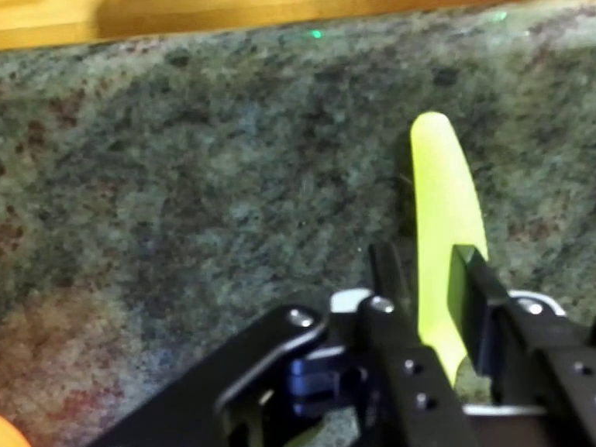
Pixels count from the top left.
Who's closer to the camera, the point at [401, 5] or the point at [308, 83]?
(a) the point at [401, 5]
(b) the point at [308, 83]
Answer:
b
Depth of the yellow knife at [446, 207] from the viewer?
(a) 3.8 cm
(b) 8.0 cm
(c) 16.8 cm
(d) 1.8 cm
Answer:
c
I need the actual distance from the point at [373, 378] to the yellow knife at [446, 207], not the on-screen one.
(a) 4.9 cm
(b) 8.5 cm
Answer:
b
Is it the point at [402, 364] or the point at [122, 310] that's closer to the camera?
(a) the point at [402, 364]
(b) the point at [122, 310]
Answer:
a
The point at [577, 359]: more than 5 cm from the lens or not?
(a) Yes
(b) No
Answer:
a
Estimate the true distance between the point at [308, 83] and the point at [402, 364].
(a) 9.9 cm
(b) 15.0 cm
(c) 6.5 cm
(d) 4.3 cm
Answer:
a
The point at [397, 145] is less than 7 cm from camera, true?
(a) Yes
(b) No
Answer:
b
20 cm — is the point at [373, 378] closer than that to the camera?
(a) No
(b) Yes
Answer:
b
